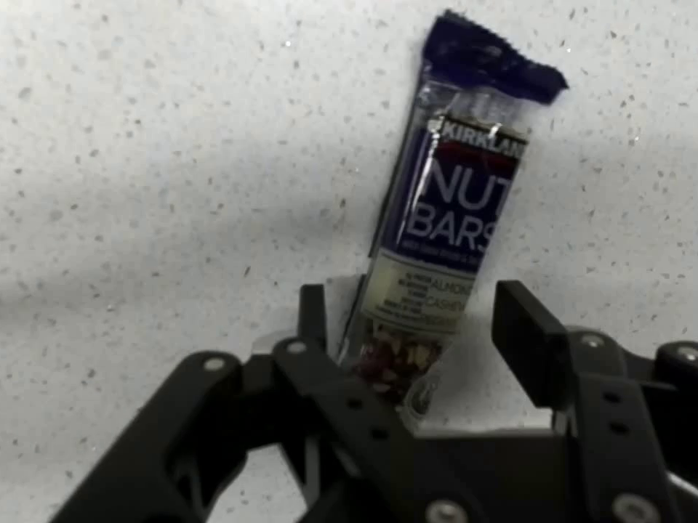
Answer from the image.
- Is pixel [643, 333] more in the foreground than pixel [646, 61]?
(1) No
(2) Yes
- 1
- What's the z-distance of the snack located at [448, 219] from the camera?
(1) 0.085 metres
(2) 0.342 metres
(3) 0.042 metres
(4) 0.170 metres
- 4
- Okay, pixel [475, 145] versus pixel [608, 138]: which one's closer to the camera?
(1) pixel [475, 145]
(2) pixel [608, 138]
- 1
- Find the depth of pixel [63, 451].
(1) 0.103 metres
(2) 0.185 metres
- 2
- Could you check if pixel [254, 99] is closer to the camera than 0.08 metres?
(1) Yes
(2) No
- 2
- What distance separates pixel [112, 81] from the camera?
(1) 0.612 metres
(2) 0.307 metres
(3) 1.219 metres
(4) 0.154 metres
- 4
